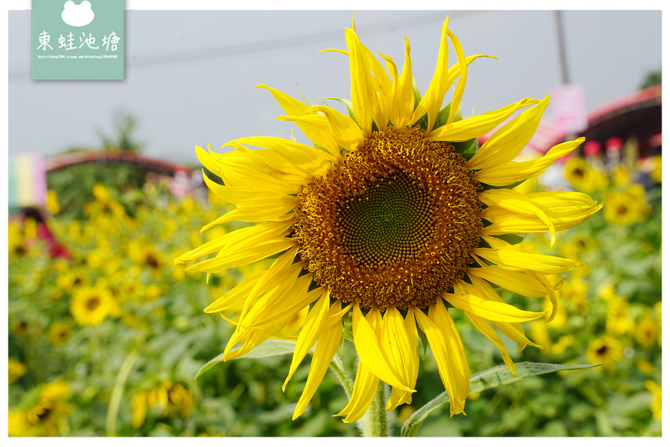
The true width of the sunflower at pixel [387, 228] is 187 mm.
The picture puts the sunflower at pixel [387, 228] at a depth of 357 mm.
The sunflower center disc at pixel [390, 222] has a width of 87 mm.
